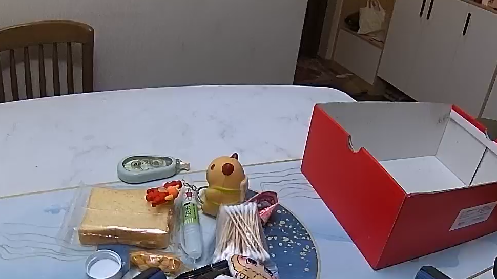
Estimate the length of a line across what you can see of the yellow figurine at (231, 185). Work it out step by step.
Actual size ≈ 4.3 cm
Endpoints: (208, 185), (247, 185)
Apparent size = 247 - 208 = 39 px
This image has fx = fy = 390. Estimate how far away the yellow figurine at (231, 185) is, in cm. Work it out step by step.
Distance = focal length × actual size / apparent size = 390 × 4.3 / 39 = 43.0 cm
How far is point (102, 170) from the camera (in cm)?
47.5
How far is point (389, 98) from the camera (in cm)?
286.2
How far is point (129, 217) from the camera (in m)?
0.38
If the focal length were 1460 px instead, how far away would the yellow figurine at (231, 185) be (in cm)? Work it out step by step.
Distance = focal length × actual size / apparent size = 1460 × 4.3 / 39 = 161.0 cm
